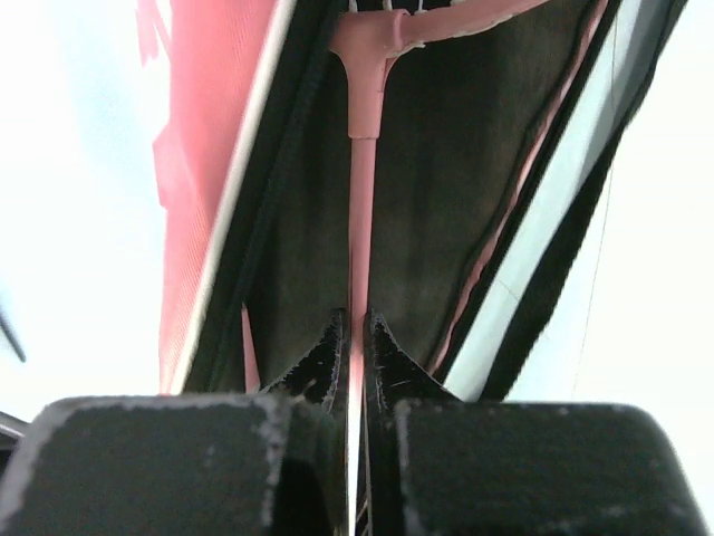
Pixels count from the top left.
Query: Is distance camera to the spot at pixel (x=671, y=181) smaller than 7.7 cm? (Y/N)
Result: N.
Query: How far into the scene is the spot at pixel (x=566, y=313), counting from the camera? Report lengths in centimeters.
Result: Around 18.7 cm.
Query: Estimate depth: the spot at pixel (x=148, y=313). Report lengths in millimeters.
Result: Approximately 287 mm.
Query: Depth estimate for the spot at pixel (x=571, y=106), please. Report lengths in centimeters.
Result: Close to 16.1 cm.
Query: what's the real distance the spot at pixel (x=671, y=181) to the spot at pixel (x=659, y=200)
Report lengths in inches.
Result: Straight line: 0.3 in.
